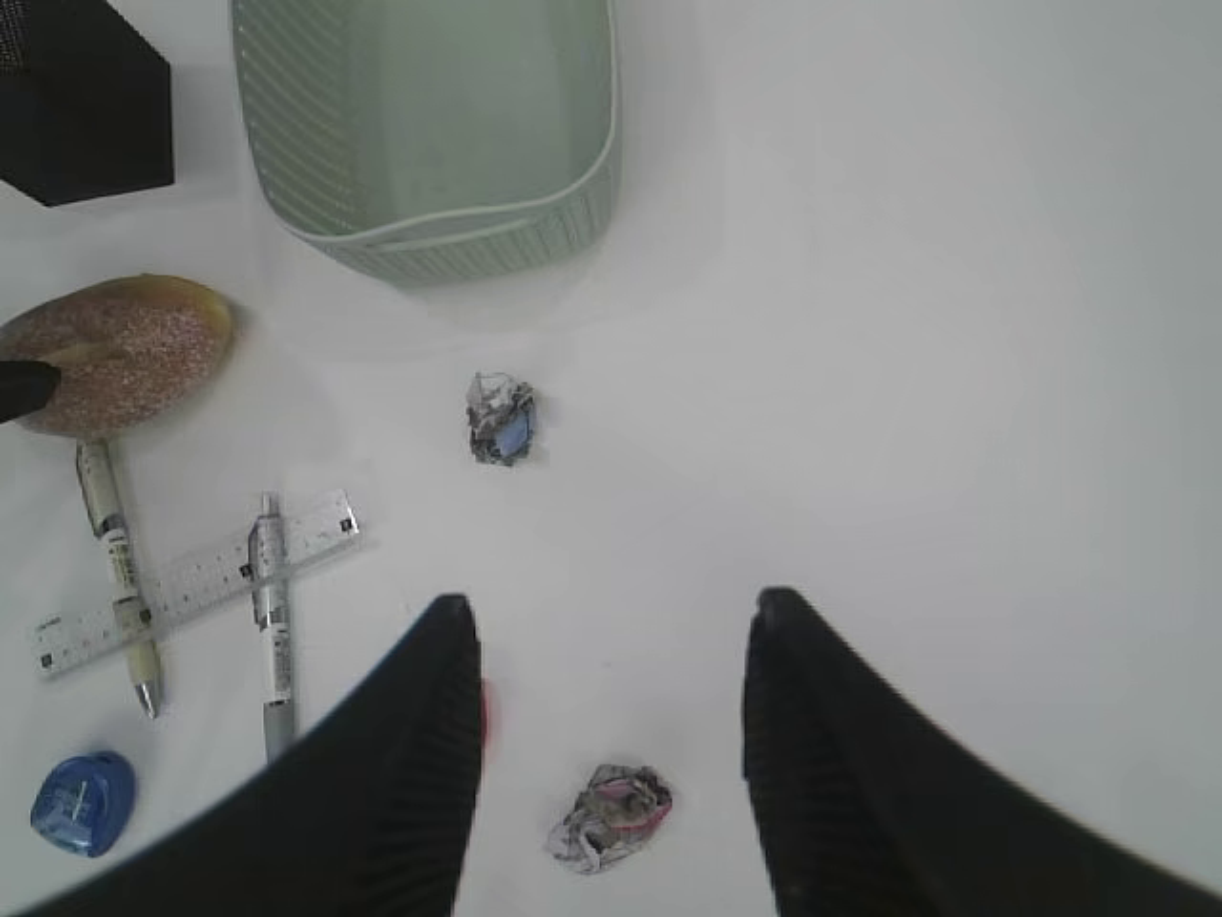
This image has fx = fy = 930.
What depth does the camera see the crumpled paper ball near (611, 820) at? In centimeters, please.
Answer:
Roughly 37.6cm.
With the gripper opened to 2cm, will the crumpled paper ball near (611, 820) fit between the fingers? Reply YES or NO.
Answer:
NO.
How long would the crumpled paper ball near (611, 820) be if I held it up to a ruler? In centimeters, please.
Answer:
Roughly 5.1cm.
